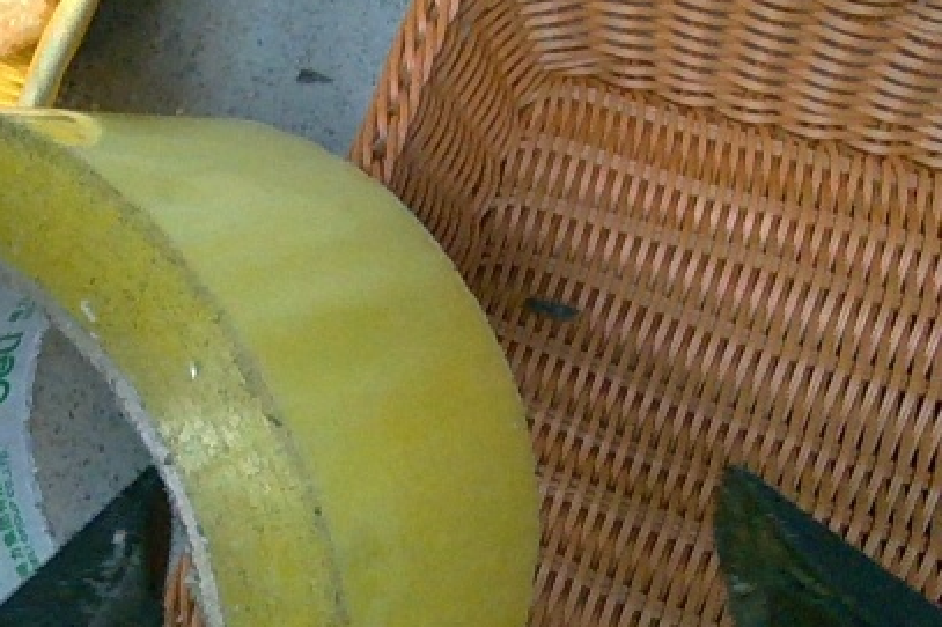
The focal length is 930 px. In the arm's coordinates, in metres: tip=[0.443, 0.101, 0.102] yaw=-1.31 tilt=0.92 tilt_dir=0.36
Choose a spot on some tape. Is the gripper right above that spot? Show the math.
Tape: pixel (260, 329)
Spot straight below the gripper: (423, 488)
Offset right in the picture ≈ -0.014 m
Offset up in the picture ≈ 0.012 m
Picture right, in the arm's axes = (cos(yaw), sin(yaw)) = (cos(-1.31), sin(-1.31)) = (0.258, -0.966)
Picture up, in the arm's axes = (-sin(yaw), cos(yaw)) = (0.966, 0.258)
Move = offset right × picture right + offset up × picture up = -0.014 × (0.258, -0.966) + 0.012 × (0.966, 0.258) = (0.008, 0.017) m
Target = tip + move = (0.443, 0.101) + (0.008, 0.017) = (0.451, 0.118) m
Distance to move = √(0.008² + 0.017²) = 0.019 m
Lined up (within 0.02 m)? 0.019 < 0.02, so yes
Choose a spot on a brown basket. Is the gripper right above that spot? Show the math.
Brown basket: pixel (748, 167)
Spot straight below the gripper: (423, 488)
Offset right in the picture ≈ 0.099 m
Offset up in the picture ≈ 0.133 m
Picture right, in the arm's axes = (cos(yaw), sin(yaw)) = (cos(-1.31), sin(-1.31)) = (0.258, -0.966)
Picture up, in the arm's axes = (-sin(yaw), cos(yaw)) = (0.966, 0.258)
Move = offset right × picture right + offset up × picture up = 0.099 × (0.258, -0.966) + 0.133 × (0.966, 0.258) = (0.154, -0.061) m
Target = tip + move = (0.443, 0.101) + (0.154, -0.061) = (0.597, 0.040) m
Distance to move = √(0.154² + (-0.061)²) = 0.166 m
Lined up (within 0.02 m)? 0.166 ≥ 0.02, so no
